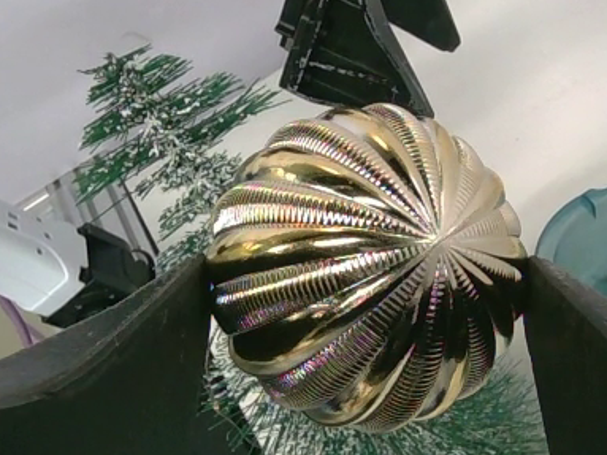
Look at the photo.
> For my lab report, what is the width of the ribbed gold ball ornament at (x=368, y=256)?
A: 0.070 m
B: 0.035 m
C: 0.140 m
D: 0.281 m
A
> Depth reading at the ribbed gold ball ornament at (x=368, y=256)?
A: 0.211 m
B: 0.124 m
B
